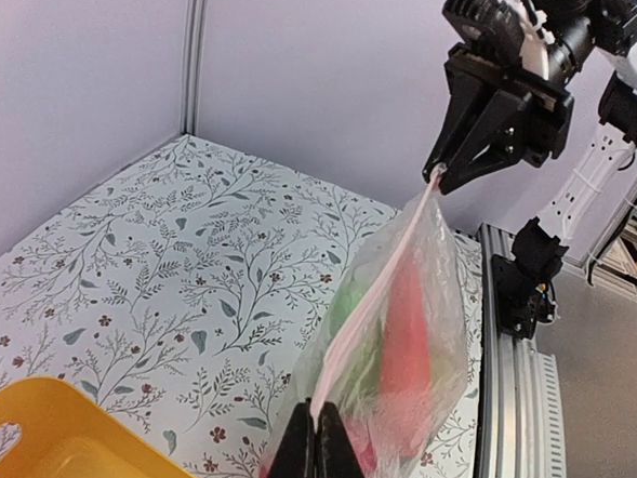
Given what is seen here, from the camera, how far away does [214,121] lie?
2.706 feet

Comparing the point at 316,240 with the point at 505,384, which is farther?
the point at 316,240

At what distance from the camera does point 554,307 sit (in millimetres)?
586

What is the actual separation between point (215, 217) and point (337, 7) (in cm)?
45.3

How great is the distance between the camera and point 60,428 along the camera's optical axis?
0.833ft

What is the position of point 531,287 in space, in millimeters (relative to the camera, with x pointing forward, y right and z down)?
(539, 353, 81)

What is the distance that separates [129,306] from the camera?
0.42 metres

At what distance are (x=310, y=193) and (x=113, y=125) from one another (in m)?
0.41

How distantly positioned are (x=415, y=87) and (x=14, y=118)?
0.68 metres

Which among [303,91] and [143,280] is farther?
[303,91]

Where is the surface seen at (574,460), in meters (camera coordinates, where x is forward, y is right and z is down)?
(0.355, 0.348, 0.303)

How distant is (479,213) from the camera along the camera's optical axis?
2.512 feet

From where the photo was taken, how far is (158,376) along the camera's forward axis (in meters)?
0.36

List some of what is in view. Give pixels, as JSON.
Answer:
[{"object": "pinkish zipper", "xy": [373, 289]}]

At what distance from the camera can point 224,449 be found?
0.32m

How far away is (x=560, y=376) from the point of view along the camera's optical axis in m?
0.47

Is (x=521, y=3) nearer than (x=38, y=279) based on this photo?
Yes

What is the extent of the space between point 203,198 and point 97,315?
0.29 meters
